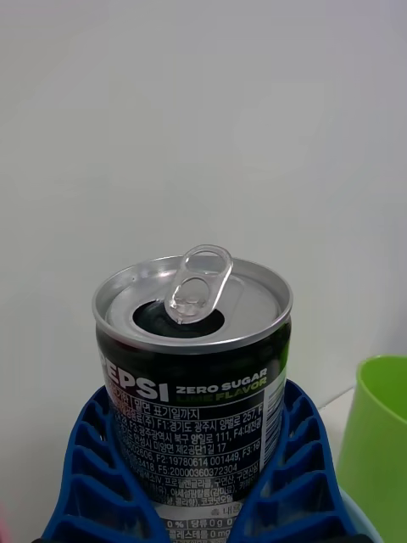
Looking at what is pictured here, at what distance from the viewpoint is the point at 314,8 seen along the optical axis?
1.079 ft

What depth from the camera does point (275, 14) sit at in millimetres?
306

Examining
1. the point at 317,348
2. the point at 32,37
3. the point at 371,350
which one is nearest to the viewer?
the point at 32,37

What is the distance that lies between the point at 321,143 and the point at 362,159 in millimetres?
89

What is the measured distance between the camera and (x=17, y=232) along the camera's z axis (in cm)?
23.2

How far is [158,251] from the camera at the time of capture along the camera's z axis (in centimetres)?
30.1

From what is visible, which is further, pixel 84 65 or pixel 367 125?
pixel 367 125

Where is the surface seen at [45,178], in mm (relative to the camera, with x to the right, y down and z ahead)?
(-110, -67, 233)

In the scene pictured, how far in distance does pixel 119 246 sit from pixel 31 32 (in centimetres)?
15.2

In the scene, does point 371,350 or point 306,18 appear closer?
point 306,18

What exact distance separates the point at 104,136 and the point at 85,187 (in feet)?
0.14

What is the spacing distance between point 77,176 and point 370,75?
1.235 feet

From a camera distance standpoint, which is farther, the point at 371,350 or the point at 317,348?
the point at 371,350

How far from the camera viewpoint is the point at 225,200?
32.9 centimetres

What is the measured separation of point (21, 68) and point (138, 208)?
0.393 ft

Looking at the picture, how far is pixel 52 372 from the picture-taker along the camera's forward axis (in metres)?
0.28

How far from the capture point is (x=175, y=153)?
0.28 metres

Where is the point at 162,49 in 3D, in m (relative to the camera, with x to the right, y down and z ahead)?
(-0.031, -0.174, 0.256)

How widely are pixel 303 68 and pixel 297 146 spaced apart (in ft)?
0.25

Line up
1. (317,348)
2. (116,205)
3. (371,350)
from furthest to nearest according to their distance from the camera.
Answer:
1. (371,350)
2. (317,348)
3. (116,205)

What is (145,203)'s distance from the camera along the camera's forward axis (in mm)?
281

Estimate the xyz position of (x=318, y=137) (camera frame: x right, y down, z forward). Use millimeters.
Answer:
(133, -155, 380)

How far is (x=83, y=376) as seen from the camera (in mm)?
293
